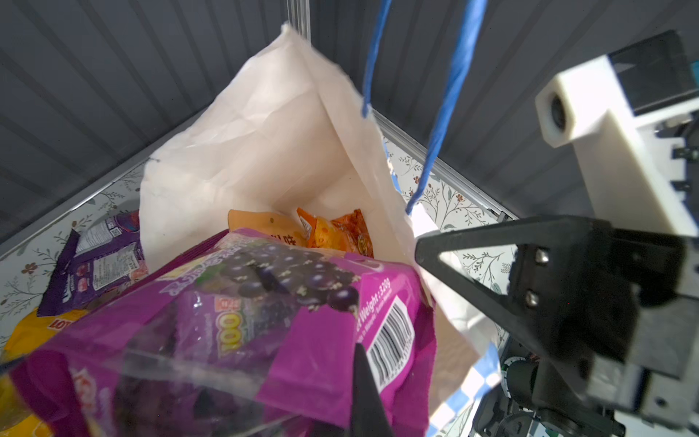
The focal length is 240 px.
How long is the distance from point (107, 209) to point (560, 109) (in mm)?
618

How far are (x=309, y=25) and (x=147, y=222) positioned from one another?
23.95 inches

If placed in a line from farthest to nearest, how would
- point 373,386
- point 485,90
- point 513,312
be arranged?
point 485,90 → point 513,312 → point 373,386

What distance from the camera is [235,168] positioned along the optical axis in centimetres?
24.0

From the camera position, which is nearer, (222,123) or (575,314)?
(575,314)

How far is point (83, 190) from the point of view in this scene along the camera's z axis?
442 millimetres

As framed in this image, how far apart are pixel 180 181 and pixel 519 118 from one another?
51.5 cm

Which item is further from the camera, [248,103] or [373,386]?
[248,103]

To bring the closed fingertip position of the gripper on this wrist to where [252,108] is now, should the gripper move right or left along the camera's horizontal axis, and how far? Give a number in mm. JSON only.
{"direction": "left", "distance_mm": 82}

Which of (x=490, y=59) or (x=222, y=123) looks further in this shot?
(x=490, y=59)

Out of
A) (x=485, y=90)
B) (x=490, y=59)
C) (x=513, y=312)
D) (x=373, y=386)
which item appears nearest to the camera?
(x=373, y=386)

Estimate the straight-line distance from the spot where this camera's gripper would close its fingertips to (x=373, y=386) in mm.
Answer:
24

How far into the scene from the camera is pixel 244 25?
518 mm

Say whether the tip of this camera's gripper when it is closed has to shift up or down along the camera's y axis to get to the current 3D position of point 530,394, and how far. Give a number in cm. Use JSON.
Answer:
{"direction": "down", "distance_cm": 18.2}

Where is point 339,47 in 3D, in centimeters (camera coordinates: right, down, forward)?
(-2.4, -38.4, 58.9)

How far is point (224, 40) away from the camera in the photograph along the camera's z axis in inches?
19.81

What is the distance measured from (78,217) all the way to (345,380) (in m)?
0.583

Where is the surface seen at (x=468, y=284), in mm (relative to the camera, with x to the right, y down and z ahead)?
(69, 36, 143)

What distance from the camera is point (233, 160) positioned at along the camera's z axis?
0.763 ft

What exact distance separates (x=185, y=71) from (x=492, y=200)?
700mm

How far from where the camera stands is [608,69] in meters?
0.108

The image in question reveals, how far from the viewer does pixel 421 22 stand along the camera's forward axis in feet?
1.422

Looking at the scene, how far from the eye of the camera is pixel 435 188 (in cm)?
52.6

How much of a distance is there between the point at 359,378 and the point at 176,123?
2.087ft

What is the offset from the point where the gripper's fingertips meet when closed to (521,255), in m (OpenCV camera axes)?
(0.096, -0.032, 0.041)

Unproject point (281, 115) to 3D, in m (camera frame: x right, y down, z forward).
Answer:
(-0.061, -0.087, 0.219)

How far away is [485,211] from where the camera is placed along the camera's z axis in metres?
0.526
